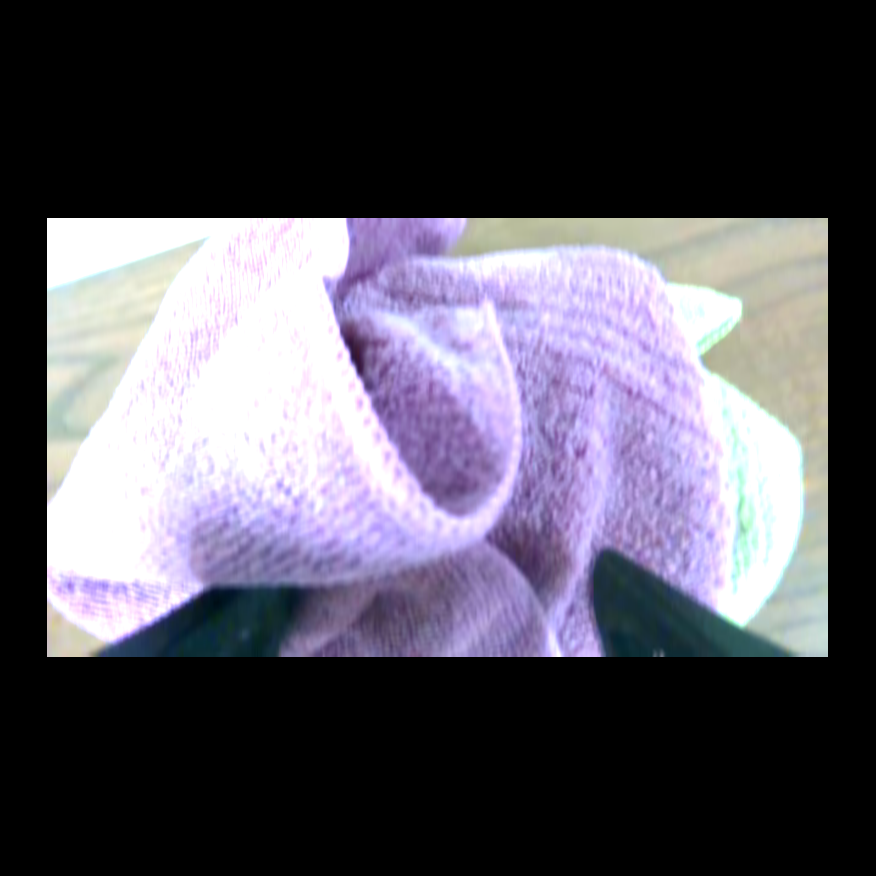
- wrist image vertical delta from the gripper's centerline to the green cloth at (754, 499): Up: 0.005 m
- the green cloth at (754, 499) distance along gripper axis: 0.027 m
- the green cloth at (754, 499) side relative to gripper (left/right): Right
